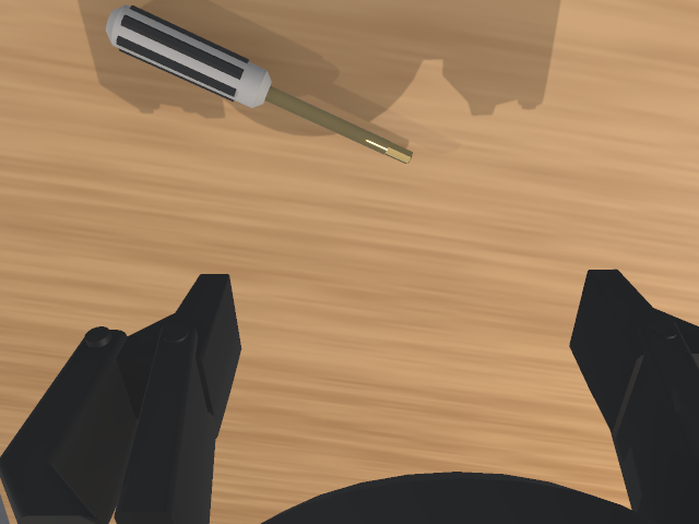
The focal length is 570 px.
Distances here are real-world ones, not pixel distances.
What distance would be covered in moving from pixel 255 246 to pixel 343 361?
0.079 meters

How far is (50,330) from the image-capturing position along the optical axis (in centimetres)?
28.3

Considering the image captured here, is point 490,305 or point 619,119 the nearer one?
point 619,119

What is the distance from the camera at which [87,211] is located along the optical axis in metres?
0.244

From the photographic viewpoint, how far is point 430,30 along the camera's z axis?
0.200 m

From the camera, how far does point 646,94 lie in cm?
21.0

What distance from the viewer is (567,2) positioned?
0.193m

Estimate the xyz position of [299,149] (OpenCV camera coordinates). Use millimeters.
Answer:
(-20, -44, 226)

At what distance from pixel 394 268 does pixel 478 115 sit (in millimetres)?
76

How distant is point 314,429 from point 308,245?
4.80 inches

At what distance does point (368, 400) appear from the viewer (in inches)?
12.01

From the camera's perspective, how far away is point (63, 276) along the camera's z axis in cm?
26.4

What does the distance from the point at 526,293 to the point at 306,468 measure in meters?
0.171

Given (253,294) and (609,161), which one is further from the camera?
(253,294)

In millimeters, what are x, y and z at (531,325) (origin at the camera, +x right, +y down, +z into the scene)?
(87, 30, 273)

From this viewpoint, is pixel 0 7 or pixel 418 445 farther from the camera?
pixel 418 445

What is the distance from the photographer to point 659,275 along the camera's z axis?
0.255 m
